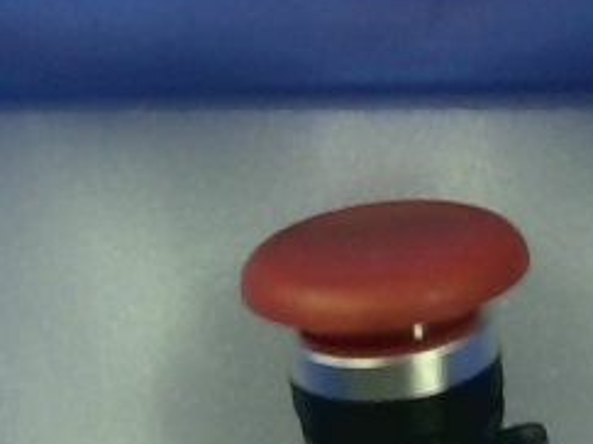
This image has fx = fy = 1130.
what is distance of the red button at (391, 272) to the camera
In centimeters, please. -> 14.6
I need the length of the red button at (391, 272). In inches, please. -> 1.5
